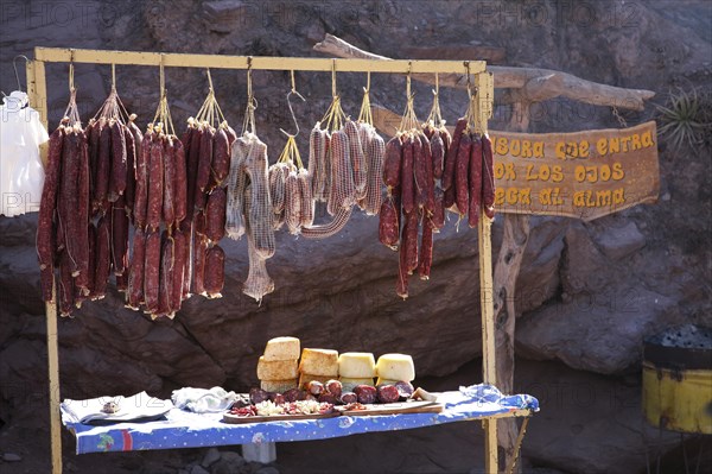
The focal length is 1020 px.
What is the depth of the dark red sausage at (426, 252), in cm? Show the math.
Opposite edges: (429, 218), (423, 280)
Physical size ≈ 39.8 cm
Size in pixels = sqrt((429 - 423)^2 + (280 - 218)^2) = 62 px
Distance = focal length * physical size / size in pixels = 1020 * 39.8 / 62 = 654.8 cm
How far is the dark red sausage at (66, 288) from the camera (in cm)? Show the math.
Opposite edges: (63, 251), (67, 317)
Physical size ≈ 36.6 cm
Size in pixels = sqrt((67 - 63)^2 + (317 - 251)^2) = 66 px
Distance = focal length * physical size / size in pixels = 1020 * 36.6 / 66 = 565.6 cm
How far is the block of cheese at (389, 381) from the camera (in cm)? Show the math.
Opposite edges: (377, 378), (399, 382)
Physical size ≈ 13.6 cm
Size in pixels = sqrt((399 - 377)^2 + (382 - 378)^2) = 22 px
Distance = focal length * physical size / size in pixels = 1020 * 13.6 / 22 = 630.5 cm
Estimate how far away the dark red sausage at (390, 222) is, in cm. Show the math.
Opposite edges: (389, 195), (389, 248)
Physical size ≈ 32.6 cm
Size in pixels = 248 - 195 = 53 px
Distance = focal length * physical size / size in pixels = 1020 * 32.6 / 53 = 627.4 cm
